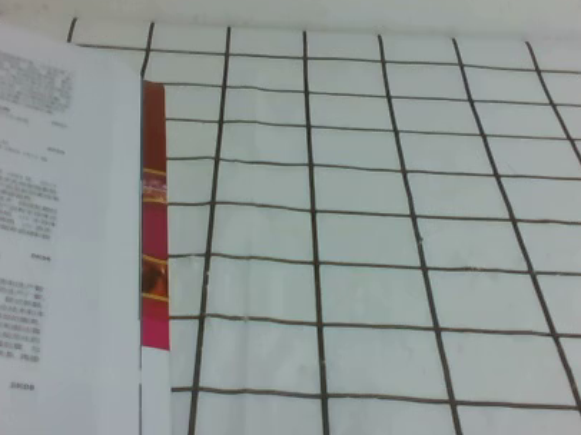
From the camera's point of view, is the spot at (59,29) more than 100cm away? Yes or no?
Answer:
no
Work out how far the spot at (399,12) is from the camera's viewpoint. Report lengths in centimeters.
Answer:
57.0cm
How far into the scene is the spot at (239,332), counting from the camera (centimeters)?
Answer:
37.1cm
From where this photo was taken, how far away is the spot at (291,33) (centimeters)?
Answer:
57.2cm
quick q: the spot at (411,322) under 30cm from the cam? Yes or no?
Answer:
no
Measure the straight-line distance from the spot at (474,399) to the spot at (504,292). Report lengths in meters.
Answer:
0.066m
